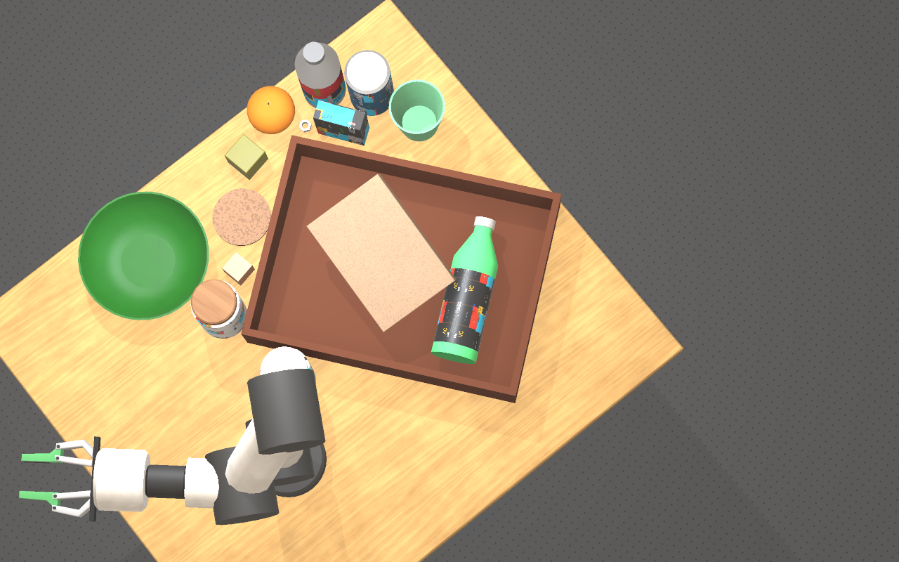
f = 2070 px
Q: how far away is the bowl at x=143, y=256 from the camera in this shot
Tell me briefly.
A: Somewhere near 3.04 metres.
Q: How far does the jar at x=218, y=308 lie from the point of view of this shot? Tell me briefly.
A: 2.91 metres, roughly.
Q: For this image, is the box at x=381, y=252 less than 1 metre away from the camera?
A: No
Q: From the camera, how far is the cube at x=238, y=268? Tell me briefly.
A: 3.00 metres or so.
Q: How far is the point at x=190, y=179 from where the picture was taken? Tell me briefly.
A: Depth: 3.06 metres.
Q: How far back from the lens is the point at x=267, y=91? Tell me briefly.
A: The depth is 3.02 metres.
